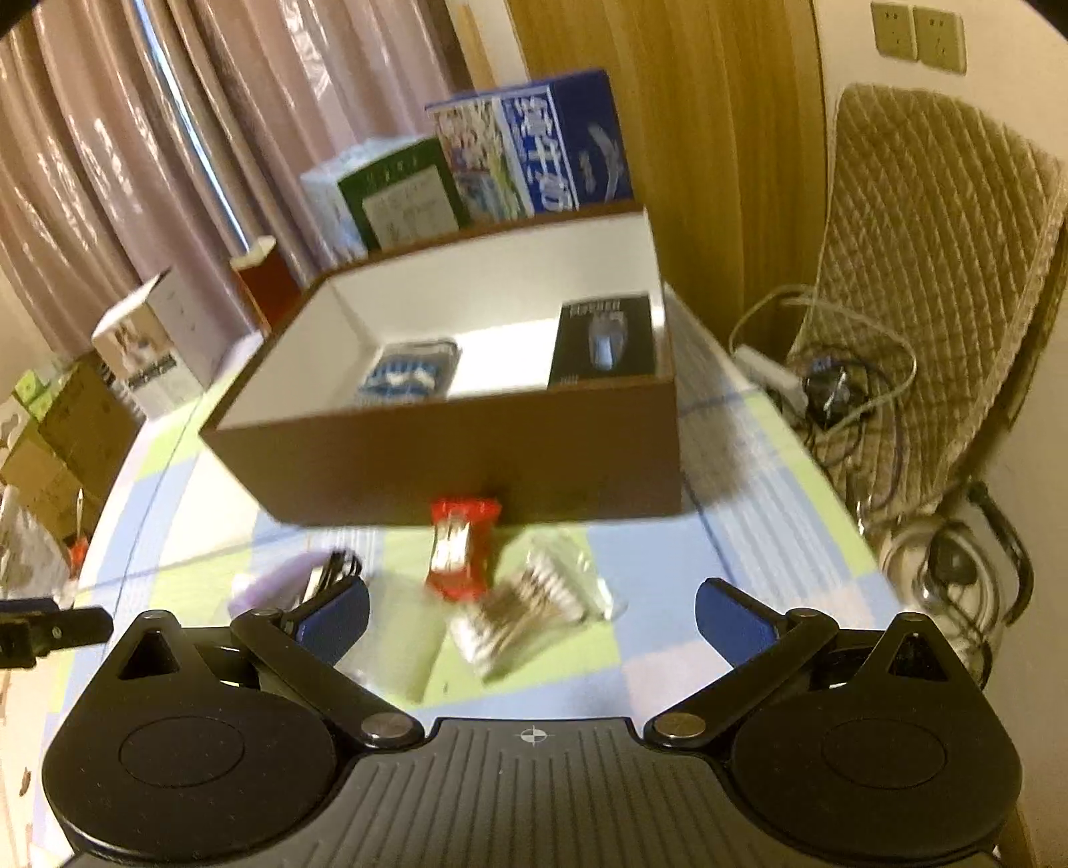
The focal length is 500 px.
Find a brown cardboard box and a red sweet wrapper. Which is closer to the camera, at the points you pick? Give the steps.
Brown cardboard box: pixel (584, 450), depth ≈ 27.2 cm
Red sweet wrapper: pixel (458, 577), depth ≈ 30.0 cm
Comparison: 27.2 < 30.0
Closer: brown cardboard box
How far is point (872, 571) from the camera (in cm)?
24.1
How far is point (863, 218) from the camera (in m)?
0.567
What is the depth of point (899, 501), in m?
0.587
